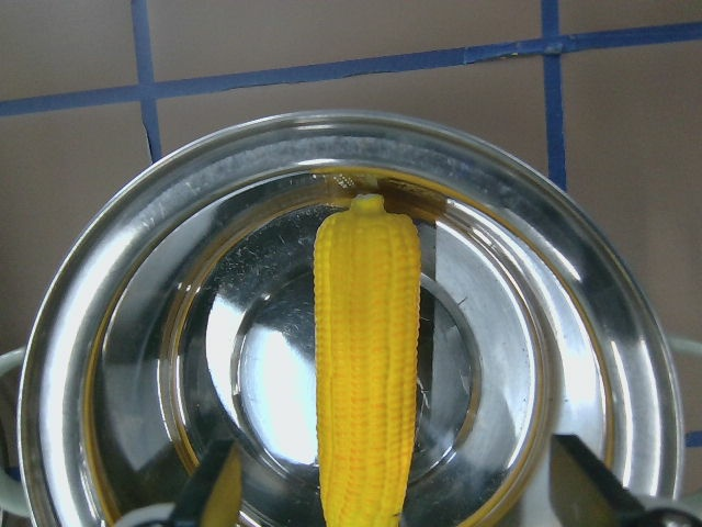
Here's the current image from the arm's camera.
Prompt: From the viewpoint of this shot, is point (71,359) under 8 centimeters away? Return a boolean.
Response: false

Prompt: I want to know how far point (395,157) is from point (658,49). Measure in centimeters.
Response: 21.0 centimeters

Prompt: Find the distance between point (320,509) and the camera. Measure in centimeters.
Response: 27.7 centimeters

